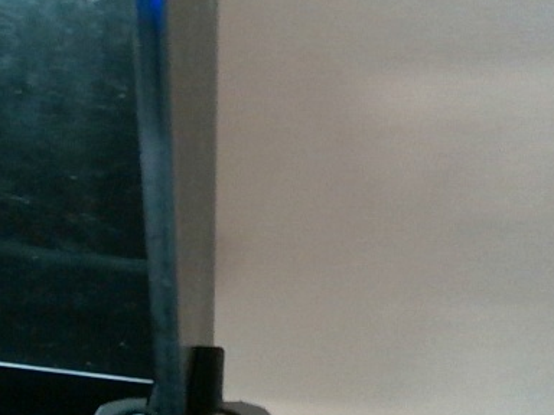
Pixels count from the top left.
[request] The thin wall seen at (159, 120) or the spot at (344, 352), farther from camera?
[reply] the spot at (344, 352)
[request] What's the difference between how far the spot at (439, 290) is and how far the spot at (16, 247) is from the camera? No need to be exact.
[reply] 0.03 meters
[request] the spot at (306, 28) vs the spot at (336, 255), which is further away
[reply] the spot at (336, 255)
